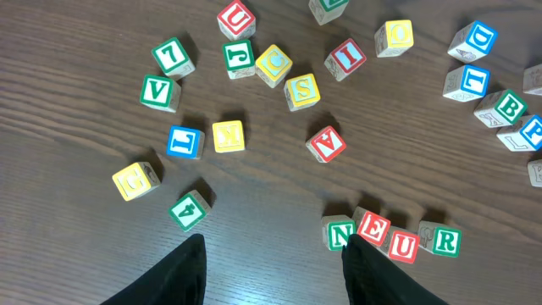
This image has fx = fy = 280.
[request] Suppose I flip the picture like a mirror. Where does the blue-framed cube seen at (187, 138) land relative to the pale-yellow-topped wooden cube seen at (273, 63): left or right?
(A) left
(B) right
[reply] B
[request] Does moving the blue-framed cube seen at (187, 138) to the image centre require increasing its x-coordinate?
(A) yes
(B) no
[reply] A
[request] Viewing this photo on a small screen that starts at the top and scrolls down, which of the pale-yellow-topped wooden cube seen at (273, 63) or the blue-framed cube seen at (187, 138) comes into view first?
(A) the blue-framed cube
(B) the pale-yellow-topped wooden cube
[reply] B
